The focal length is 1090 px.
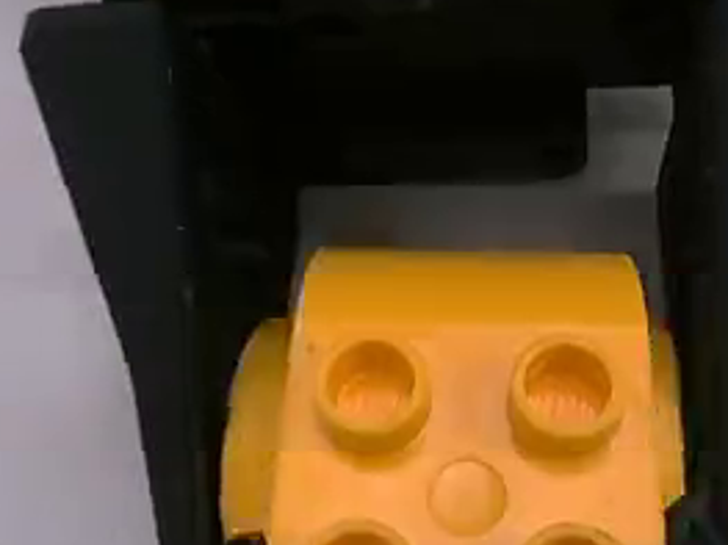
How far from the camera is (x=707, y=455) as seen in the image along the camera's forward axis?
0.126 m

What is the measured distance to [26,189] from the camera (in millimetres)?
206

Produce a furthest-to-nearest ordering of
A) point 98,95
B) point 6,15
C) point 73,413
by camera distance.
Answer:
point 6,15, point 73,413, point 98,95

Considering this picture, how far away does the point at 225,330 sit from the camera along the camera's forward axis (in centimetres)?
14.0

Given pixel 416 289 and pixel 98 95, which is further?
pixel 98 95

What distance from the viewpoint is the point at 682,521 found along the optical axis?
0.294 feet

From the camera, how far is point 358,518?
0.295ft

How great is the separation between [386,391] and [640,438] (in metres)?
0.022

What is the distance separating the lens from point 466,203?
0.625ft

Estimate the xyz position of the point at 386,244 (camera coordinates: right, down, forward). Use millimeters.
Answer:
(4, -5, 190)

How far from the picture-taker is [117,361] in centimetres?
18.1

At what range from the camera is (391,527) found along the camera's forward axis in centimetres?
8.7

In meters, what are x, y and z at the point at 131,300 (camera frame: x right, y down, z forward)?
(-0.028, 0.003, 0.134)

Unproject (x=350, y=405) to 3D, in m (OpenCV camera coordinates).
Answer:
(-0.001, 0.011, 0.096)

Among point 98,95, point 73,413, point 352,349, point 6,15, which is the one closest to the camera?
point 352,349

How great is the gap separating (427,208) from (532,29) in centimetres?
6.1

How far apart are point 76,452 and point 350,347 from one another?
9.1cm

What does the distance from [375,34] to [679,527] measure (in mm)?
75

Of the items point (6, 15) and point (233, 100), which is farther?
point (6, 15)

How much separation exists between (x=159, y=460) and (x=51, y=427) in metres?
0.046

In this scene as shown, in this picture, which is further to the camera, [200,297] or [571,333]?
[200,297]

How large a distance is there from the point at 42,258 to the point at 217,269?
69 mm

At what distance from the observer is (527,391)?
95 millimetres
